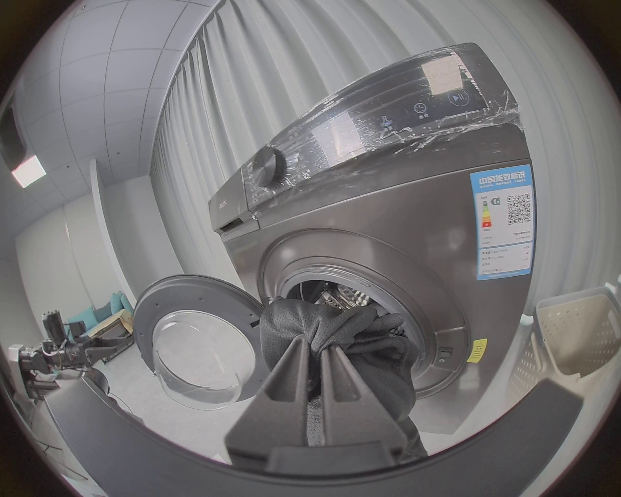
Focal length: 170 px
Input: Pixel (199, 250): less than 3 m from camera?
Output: yes
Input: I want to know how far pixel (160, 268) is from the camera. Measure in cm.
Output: approx. 297.3 cm
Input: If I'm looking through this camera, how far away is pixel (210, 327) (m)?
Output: approx. 0.368 m
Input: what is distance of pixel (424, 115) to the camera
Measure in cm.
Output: approx. 10.5 cm
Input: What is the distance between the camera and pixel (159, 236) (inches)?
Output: approx. 118.6 in
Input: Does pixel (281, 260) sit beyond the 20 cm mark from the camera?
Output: yes
